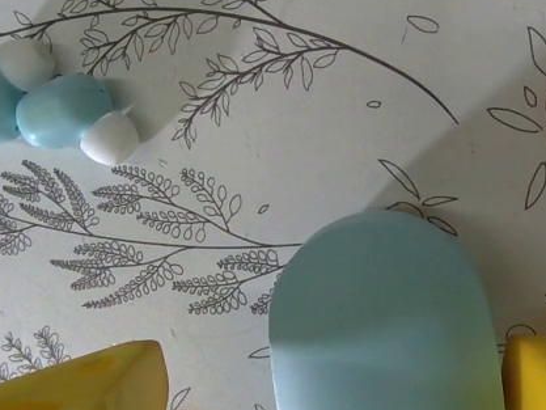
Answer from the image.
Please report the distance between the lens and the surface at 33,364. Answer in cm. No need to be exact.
14 cm
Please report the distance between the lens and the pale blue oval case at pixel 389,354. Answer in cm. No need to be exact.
9 cm
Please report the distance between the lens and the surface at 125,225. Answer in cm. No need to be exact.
13 cm
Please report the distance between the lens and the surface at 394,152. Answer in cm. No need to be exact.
11 cm
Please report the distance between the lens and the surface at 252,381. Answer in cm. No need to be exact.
12 cm
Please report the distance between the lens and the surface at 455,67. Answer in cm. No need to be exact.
10 cm
